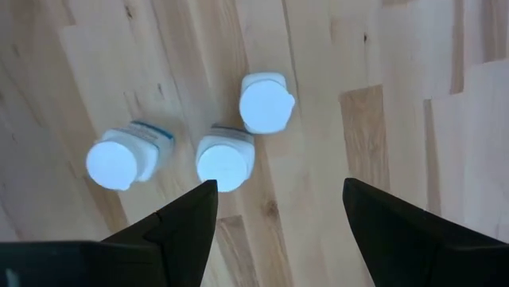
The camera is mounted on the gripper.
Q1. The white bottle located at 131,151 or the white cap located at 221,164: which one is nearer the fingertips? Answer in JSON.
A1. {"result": "white cap"}

